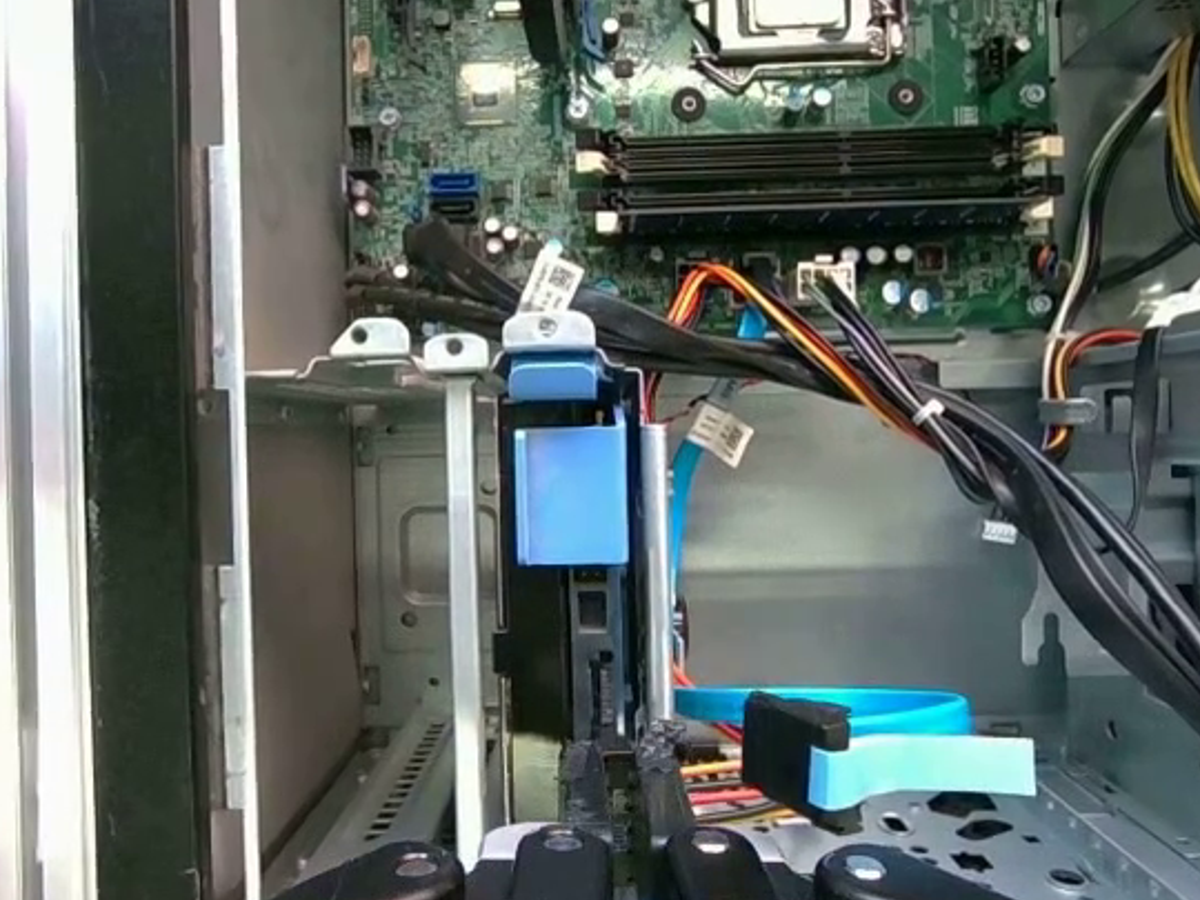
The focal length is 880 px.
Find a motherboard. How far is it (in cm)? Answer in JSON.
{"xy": [785, 83], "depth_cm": 30.5}
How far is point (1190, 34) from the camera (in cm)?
28.8
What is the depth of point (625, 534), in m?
0.17
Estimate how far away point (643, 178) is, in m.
0.30
